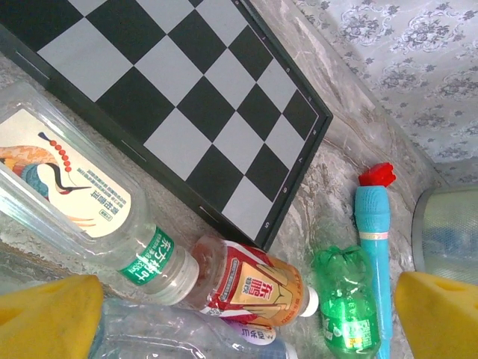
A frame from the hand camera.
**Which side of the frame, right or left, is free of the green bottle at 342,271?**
left

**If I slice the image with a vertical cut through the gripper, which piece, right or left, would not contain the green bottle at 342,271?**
left

